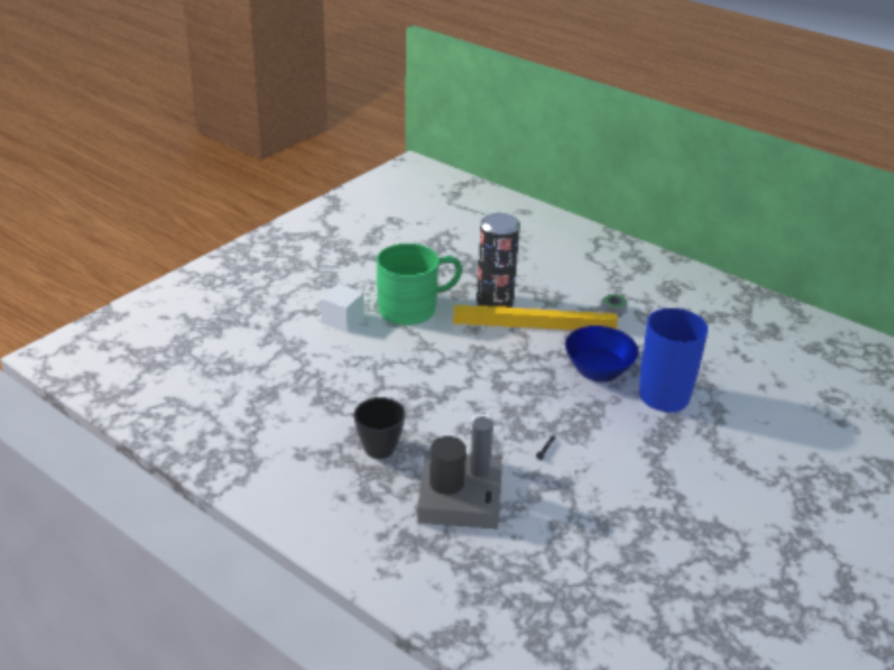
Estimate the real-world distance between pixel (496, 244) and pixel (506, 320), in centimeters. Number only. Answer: 10.7
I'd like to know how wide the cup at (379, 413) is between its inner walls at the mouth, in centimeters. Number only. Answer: 5.2
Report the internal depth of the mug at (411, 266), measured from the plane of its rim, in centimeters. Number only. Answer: 7.3
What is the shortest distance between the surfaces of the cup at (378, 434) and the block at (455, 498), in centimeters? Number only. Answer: 3.3
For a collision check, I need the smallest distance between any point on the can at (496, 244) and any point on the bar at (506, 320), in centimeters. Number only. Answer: 1.2
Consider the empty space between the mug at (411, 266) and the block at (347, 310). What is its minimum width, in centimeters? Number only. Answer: 2.1
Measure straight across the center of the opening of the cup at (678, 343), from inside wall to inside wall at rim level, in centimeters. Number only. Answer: 6.9
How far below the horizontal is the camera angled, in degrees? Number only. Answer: 36
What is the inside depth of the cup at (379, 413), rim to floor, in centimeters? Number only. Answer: 4.7
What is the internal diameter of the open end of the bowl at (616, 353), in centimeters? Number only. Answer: 9.2
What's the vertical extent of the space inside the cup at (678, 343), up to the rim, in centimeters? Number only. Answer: 10.3
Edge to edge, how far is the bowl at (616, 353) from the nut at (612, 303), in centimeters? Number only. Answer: 7.5
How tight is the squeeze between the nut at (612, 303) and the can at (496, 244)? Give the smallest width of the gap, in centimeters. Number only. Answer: 12.2
